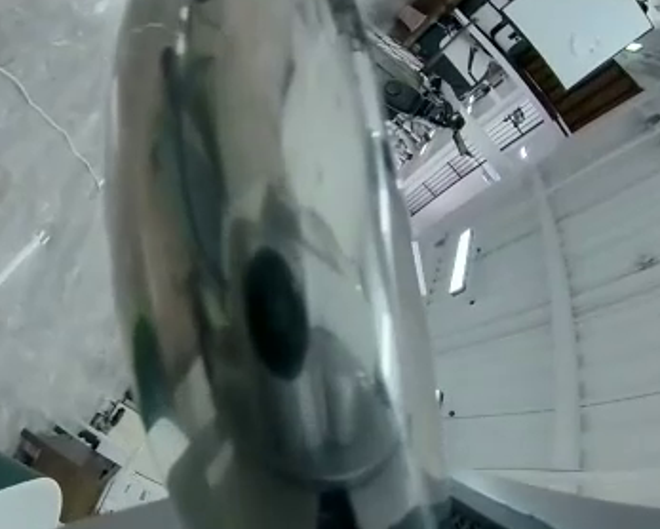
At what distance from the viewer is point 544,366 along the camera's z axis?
1.724 metres

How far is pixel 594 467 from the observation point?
94.7 centimetres

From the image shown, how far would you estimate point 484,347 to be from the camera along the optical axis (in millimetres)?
2417

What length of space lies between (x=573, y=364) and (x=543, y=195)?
2.528 meters

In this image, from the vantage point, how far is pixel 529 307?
2.268 metres

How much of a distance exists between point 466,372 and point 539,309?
0.896 metres

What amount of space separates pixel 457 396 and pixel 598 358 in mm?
1250

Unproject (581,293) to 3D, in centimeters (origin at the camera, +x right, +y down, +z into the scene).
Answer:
(207.3, 14.6, 186.7)

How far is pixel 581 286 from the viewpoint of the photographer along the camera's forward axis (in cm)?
191.4

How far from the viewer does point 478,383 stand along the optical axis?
2.163 meters

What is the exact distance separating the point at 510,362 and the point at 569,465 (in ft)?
3.517

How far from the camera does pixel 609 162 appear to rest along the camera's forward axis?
2454 mm

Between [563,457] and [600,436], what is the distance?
0.285 meters

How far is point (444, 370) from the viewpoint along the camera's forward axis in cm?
264.9

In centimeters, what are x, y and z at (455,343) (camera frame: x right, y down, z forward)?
(134.9, 81.7, 279.8)

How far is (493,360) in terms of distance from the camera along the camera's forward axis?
2.203 metres

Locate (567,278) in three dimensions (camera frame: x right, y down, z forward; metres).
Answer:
(2.120, 0.031, 2.091)
